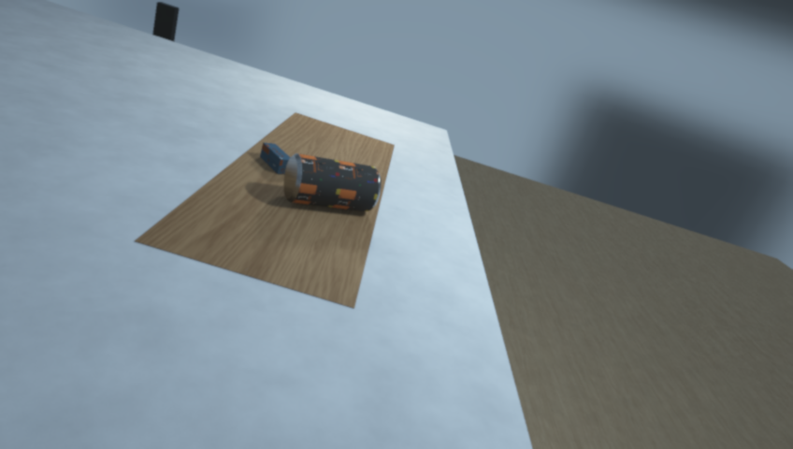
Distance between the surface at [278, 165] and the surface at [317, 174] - 126 millimeters
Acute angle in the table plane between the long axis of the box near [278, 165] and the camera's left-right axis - 53°
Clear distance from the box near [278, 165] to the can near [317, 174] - 56 millimeters
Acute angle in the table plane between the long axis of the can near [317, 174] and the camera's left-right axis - 23°
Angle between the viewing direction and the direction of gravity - 68°
